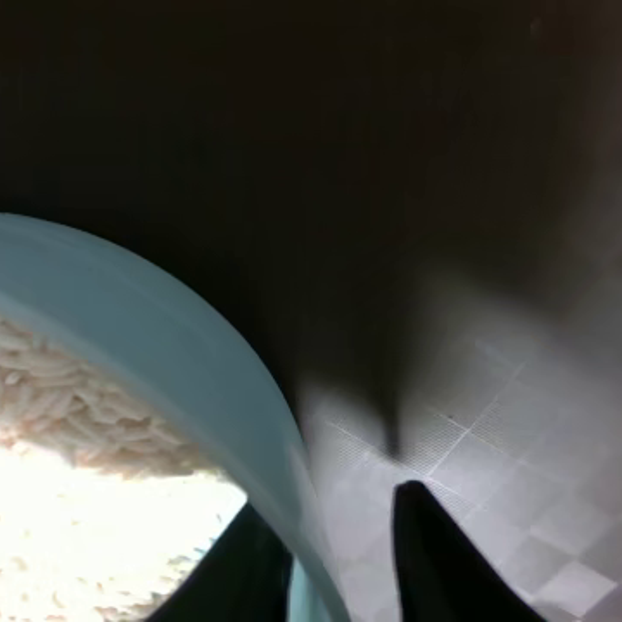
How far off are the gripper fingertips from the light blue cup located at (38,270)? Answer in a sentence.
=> The gap from the gripper tips to the light blue cup located at (38,270) is around 2.3 in.
